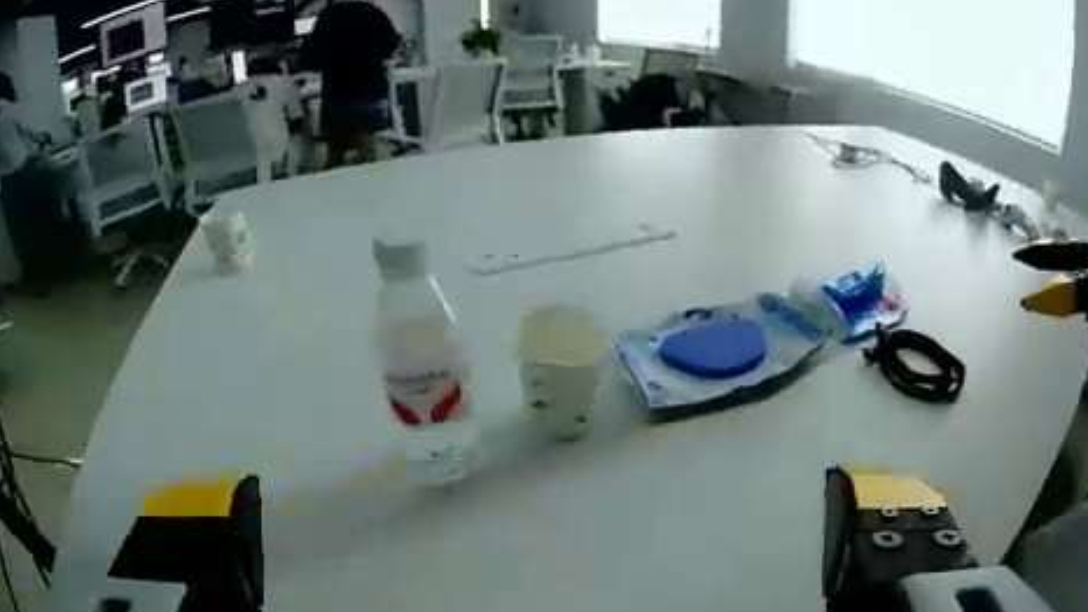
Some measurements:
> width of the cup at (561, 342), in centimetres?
5.3 centimetres.
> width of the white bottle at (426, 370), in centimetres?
4.8 centimetres.
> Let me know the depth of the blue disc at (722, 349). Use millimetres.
421 millimetres.
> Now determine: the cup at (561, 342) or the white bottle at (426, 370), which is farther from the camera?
The cup.
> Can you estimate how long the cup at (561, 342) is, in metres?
0.091 metres.
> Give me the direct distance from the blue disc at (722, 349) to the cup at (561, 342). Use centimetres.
17.4 centimetres.
